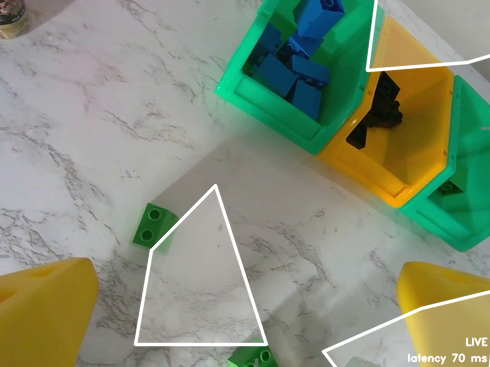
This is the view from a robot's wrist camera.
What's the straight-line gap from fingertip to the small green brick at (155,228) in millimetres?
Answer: The gap is 143 mm.
